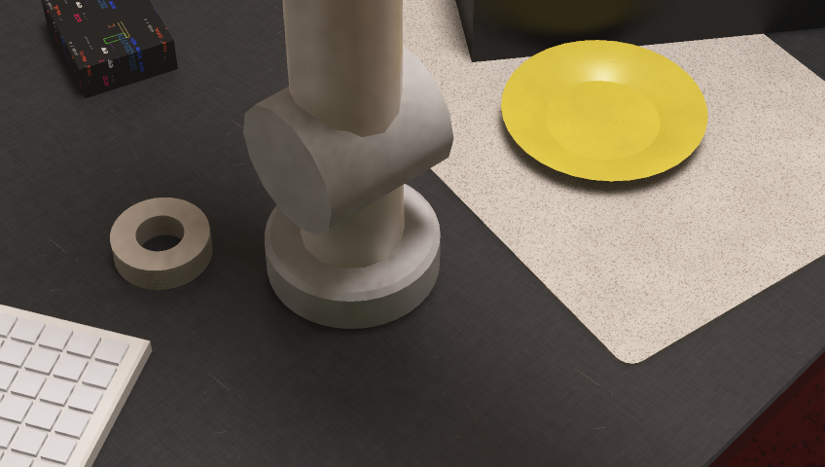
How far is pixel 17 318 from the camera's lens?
39.40 inches

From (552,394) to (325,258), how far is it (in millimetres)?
165

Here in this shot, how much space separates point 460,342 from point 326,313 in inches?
3.43

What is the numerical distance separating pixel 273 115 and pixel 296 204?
6.4cm

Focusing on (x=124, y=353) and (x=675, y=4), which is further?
(x=675, y=4)

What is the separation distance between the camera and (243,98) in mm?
1162

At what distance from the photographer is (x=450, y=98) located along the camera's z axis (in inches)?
45.58

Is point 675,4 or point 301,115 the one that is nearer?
point 301,115

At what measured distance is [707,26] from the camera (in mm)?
1193

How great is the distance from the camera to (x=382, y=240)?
3.264 ft

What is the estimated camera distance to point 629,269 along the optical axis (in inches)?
41.18

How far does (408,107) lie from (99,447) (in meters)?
0.273

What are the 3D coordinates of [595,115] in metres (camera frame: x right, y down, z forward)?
(0.131, -0.085, 1.140)

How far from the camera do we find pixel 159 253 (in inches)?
40.70

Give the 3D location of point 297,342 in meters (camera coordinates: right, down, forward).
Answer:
(-0.073, 0.069, 1.008)

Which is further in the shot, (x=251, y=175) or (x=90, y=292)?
(x=251, y=175)

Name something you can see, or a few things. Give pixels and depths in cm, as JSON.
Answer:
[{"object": "plate", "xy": [604, 110], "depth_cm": 114.3}]

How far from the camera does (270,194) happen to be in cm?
97.9
